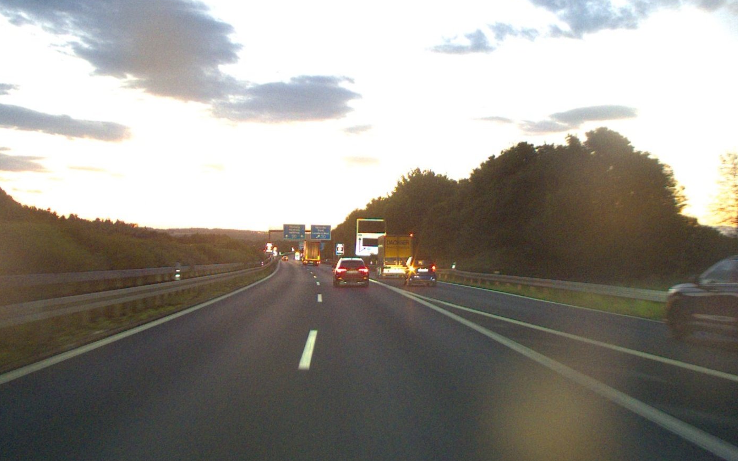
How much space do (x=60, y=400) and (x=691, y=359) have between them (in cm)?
921

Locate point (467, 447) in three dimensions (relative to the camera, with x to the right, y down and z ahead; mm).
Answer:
(800, 1687, 6940)

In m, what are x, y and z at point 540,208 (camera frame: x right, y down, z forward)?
(14.87, -1.83, 74.95)

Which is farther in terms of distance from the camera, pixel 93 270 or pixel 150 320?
pixel 150 320

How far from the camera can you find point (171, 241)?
35.0 meters

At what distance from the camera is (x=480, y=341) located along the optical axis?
15792 mm

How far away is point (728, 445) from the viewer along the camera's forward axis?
23.4 ft

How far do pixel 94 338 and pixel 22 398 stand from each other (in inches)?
257

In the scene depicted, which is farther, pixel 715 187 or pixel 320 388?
pixel 715 187

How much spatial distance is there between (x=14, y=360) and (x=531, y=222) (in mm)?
65251

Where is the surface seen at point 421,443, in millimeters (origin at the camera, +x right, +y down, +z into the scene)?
(445, 1711, 7175)

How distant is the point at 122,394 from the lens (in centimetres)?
940

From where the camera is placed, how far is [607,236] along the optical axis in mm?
69396

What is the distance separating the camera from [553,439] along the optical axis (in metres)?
7.22

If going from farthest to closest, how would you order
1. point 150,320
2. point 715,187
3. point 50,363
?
point 715,187 > point 150,320 > point 50,363

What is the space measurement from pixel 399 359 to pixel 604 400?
401 cm

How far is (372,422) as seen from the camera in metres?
8.03

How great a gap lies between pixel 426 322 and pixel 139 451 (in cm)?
1398

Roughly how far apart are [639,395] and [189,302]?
20.1 meters

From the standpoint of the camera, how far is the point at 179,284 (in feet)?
89.6

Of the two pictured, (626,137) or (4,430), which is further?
(626,137)

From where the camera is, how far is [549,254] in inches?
2810

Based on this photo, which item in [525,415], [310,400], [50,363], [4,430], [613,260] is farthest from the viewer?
[613,260]
